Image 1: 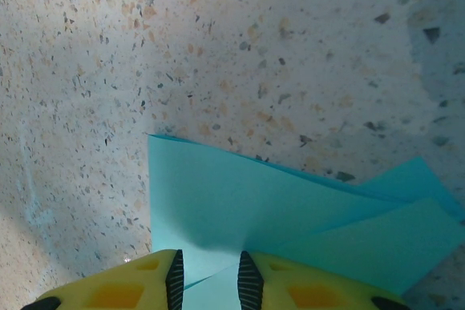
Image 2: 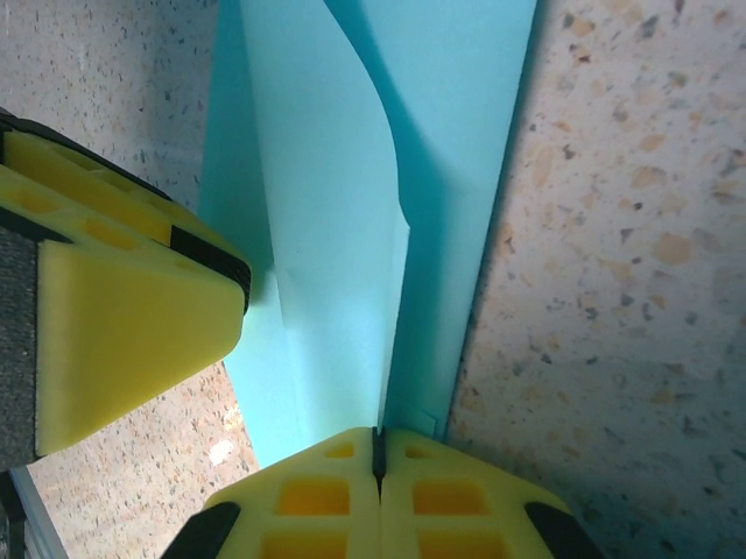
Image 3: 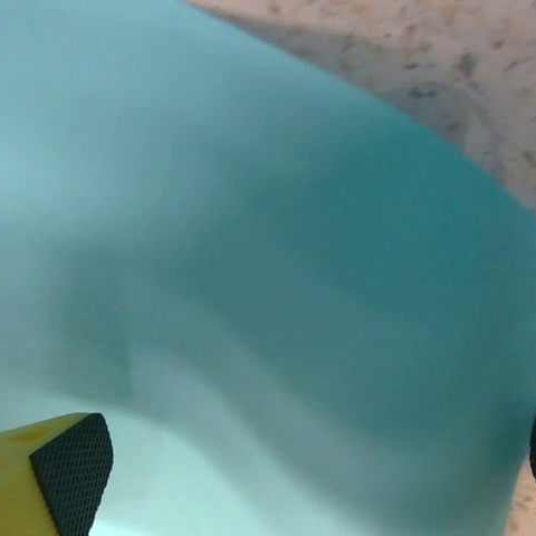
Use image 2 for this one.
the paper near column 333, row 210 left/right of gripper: Left.
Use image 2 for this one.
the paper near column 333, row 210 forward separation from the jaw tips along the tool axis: 3 centimeters.
